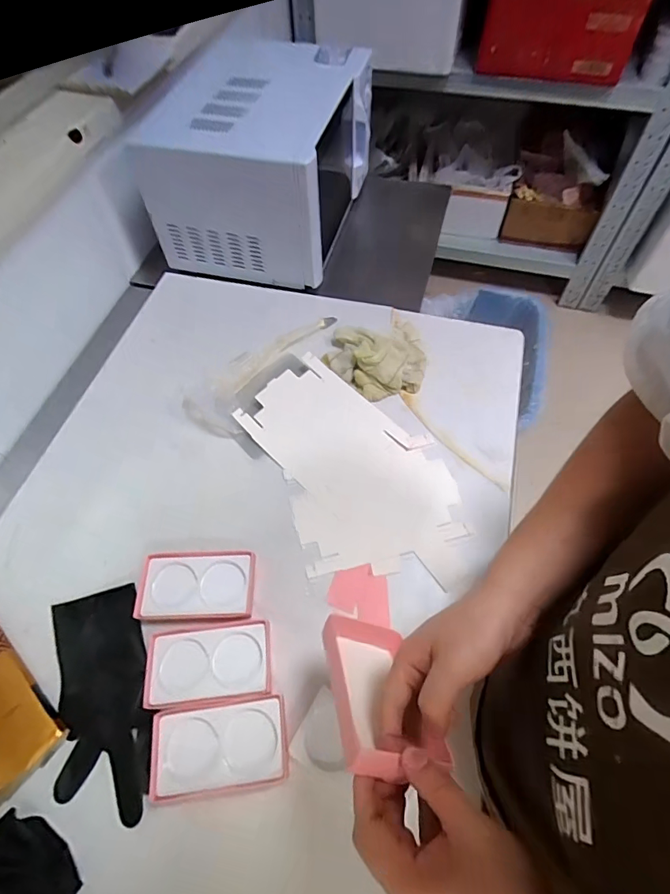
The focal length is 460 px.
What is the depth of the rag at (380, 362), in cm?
76.6
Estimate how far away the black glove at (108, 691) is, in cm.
54.8
